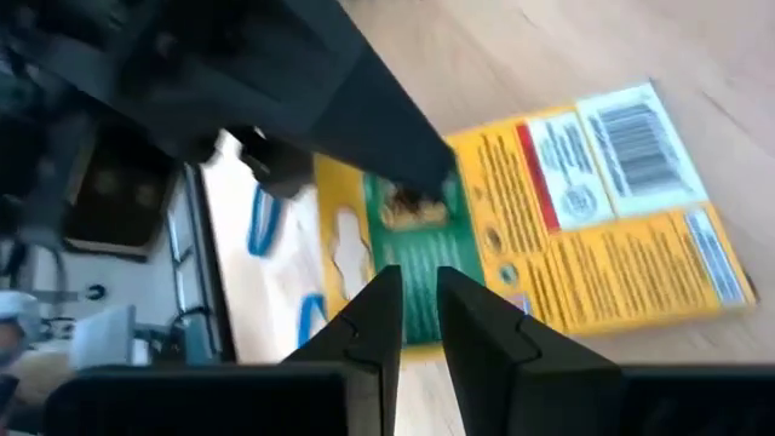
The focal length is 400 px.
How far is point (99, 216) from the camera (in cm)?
12.2
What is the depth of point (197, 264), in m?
0.314
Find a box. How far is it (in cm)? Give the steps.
Location: (583, 229)
Edge pixels: (324, 279), (705, 193)
Apparent size = √((705 - 324)² + (279 - 193)²) = 391 px
Real size ≈ 11.9 cm
Depth = focal length · real size / apparent size = 400 · 11.9 / 391 = 12.2 cm
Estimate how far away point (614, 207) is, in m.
0.120
